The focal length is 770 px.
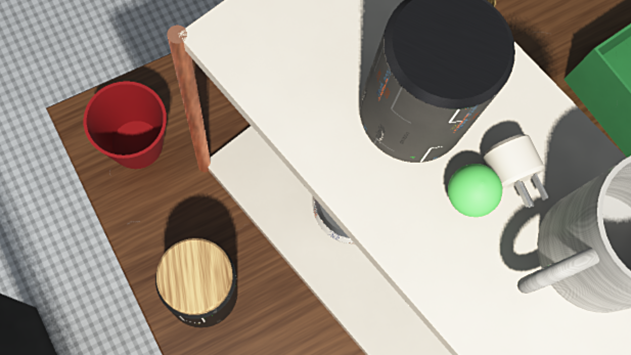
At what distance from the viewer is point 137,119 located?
84.0cm

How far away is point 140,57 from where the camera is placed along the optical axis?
1875mm

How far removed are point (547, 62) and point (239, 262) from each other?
1.400ft

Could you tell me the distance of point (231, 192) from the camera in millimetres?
820

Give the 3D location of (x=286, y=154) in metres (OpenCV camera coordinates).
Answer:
(-0.019, -0.015, 0.514)

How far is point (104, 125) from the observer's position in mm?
809

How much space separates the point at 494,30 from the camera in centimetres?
42.8

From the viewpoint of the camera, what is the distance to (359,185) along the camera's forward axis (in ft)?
1.682

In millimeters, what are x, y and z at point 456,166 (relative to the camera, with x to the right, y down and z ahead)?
(95, -8, 522)

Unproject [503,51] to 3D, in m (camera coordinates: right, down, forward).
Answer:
(0.103, -0.069, 0.425)

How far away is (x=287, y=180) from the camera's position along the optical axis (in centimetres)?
82.8

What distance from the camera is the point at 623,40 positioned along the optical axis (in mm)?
910

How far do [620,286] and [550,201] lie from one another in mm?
100

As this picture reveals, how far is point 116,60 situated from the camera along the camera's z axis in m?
1.868
